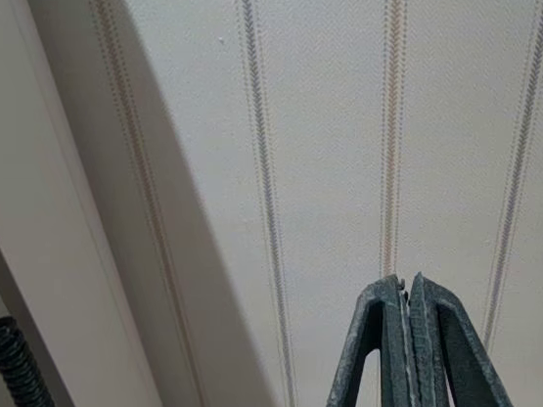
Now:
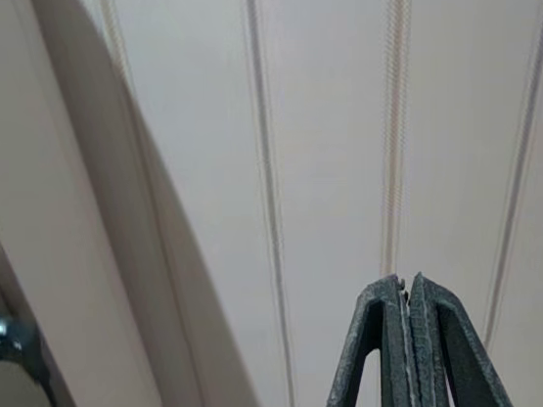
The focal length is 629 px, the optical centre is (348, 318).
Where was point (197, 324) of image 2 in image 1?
[164, 199]
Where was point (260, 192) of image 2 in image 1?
[233, 5]
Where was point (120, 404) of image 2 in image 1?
[71, 287]
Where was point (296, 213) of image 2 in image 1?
[278, 35]
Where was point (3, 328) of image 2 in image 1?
out of view
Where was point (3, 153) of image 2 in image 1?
out of view
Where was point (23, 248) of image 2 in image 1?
out of view
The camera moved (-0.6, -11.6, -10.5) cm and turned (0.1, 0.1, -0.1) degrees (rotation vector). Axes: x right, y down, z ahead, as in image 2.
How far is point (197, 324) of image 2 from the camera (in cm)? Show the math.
Same point in image 1: (164, 199)
Lens distortion: small
With the camera's turn undone = (164, 199) rotated by (-0.1, -0.1, 0.1) degrees = (163, 200)
Shift in y = 200 − 324 = -124 px
Pixels from centre = 200 − 318 = -118 px
Depth = (focal length × move down − pixels from centre × move ahead) / shift = (629 × (-11.6) − (-118) × (-10.5)) / (-124) = (-7296.4 − 1239) / (-124) = -8535.4 / (-124) = 68.8 cm
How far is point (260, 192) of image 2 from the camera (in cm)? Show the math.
Same point in image 1: (233, 5)
Lens distortion: small
With the camera's turn undone = (233, 5) rotated by (-0.1, -0.1, 0.1) degrees = (233, 6)
Shift in y = 6 − 192 = -186 px
Pixels from centre = 6 − 318 = -312 px
Depth = (focal length × move down − pixels from centre × move ahead) / shift = (629 × (-11.6) − (-312) × (-10.5)) / (-186) = (-7296.4 − 3276) / (-186) = -10572.4 / (-186) = 56.8 cm
